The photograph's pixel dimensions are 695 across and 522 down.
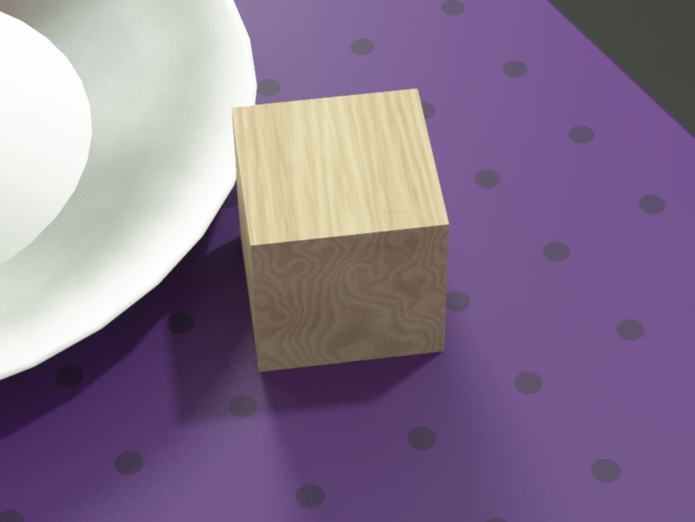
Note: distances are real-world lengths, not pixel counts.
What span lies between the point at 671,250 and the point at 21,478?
0.20 m

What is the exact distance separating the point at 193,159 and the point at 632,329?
0.14m

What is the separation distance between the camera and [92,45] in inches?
25.58

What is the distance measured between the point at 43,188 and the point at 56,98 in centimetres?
4.0

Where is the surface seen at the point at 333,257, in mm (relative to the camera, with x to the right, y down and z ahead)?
(-4, -1, 535)

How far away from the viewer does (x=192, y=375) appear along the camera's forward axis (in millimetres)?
566

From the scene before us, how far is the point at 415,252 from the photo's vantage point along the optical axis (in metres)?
0.54

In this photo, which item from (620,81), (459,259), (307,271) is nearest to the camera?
(307,271)

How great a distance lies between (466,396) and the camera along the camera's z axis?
56.0 cm

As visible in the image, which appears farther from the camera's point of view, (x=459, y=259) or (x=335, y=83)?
(x=335, y=83)

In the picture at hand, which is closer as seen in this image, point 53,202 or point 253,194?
point 253,194

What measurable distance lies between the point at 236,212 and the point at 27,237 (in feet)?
0.21

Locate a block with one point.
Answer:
[340,229]

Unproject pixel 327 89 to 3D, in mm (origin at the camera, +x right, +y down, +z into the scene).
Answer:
(-6, -56, 645)

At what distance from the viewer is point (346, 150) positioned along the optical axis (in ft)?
1.81

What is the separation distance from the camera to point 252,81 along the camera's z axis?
61.6 centimetres

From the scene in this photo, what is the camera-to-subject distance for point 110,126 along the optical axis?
0.63m

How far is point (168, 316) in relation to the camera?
581mm
